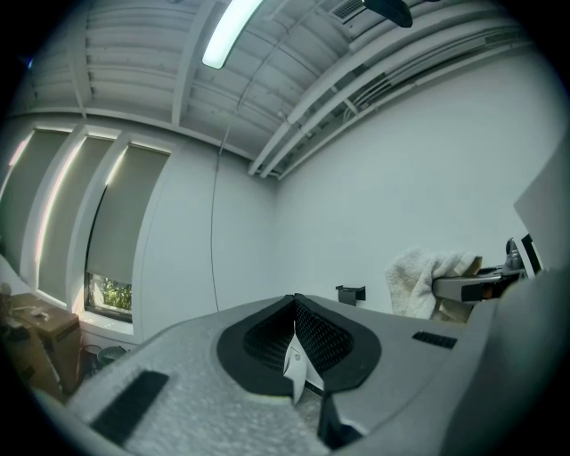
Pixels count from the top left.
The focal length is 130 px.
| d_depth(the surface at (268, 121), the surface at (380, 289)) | 2.1 feet |
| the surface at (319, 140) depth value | 4.7 feet |
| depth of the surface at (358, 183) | 3.1 feet |
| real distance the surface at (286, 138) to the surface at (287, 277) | 5.5 feet |
